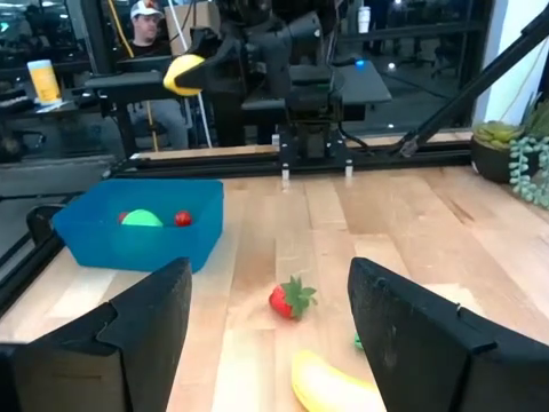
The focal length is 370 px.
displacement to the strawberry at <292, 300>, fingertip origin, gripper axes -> right: 3.7 centimetres / down: 13.4 centimetres / forward: 18.8 centimetres
